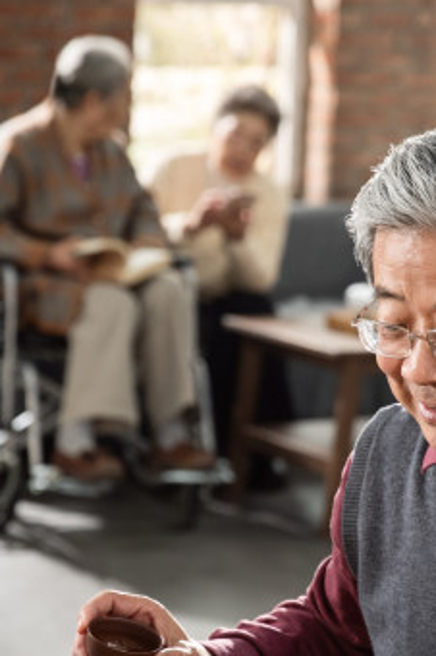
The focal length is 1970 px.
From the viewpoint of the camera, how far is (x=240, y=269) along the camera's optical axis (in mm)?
6422

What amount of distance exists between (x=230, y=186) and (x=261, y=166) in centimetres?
140

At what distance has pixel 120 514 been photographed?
6106 millimetres

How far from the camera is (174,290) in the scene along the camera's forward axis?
19.5ft

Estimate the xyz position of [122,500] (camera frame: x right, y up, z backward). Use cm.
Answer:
(-31, -55, -630)

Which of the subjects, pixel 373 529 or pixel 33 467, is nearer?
pixel 373 529

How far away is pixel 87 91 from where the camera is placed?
19.4ft

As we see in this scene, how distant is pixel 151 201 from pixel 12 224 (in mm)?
477

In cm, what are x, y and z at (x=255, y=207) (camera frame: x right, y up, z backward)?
(12, 39, -642)

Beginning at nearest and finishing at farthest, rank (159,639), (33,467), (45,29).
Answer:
1. (159,639)
2. (33,467)
3. (45,29)

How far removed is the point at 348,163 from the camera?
25.5ft

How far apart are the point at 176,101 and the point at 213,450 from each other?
2133mm

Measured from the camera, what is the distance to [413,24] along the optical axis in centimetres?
776

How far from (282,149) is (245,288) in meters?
1.48

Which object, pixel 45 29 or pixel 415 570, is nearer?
pixel 415 570

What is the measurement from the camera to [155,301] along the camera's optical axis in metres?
5.92

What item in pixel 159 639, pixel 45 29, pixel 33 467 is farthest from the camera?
pixel 45 29

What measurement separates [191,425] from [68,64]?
1150 millimetres

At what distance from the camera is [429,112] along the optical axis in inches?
310

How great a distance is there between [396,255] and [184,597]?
132 inches

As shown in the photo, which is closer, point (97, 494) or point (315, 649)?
point (315, 649)

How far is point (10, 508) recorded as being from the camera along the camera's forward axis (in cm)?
571

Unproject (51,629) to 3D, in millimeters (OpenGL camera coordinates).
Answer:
(-401, -726, -4734)
